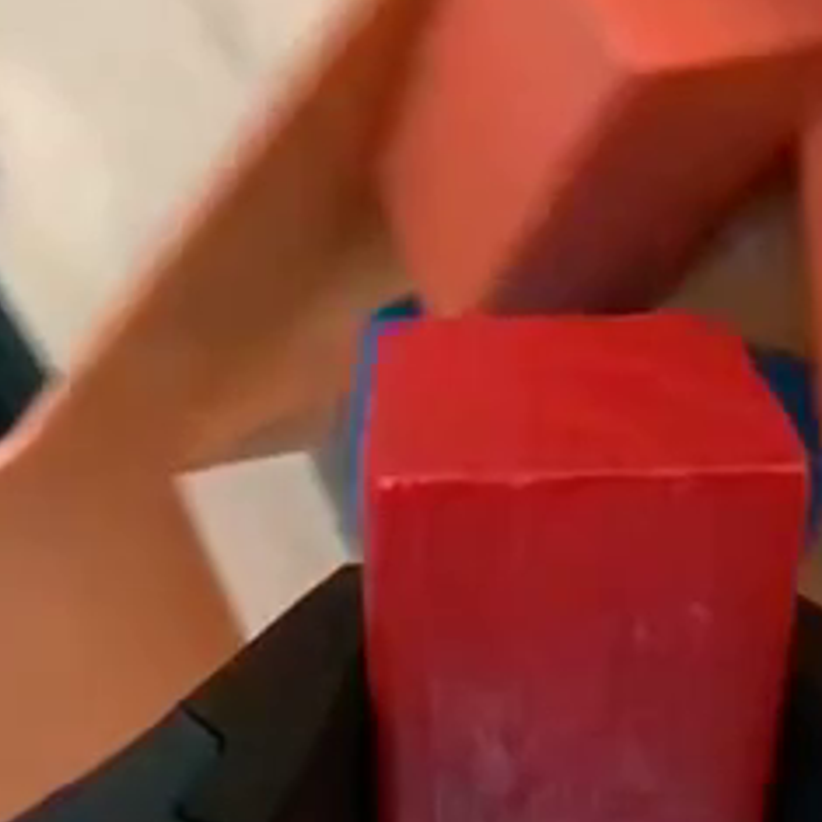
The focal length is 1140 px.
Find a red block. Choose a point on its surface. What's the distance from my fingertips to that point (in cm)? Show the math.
Where the fingertips would meet: at (549, 607), depth ~ 10.9 cm
Red block: at (578, 617), depth ~ 7.8 cm
Ahead = object depth - fingertip depth = 7.8 - 10.9 = -3.1 cm
Right of the fingertips ~ -0.1 cm
Down from the fingertips ~ -0.5 cm
Straight-line distance = sqrt(ahead**2 + right**2 + down**2) = sqrt((-3.1)**2 + (-0.1)**2 + (-0.5)**2) = 3.1 cm
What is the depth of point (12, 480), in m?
0.17
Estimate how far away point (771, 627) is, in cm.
7.8
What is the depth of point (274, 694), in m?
0.08
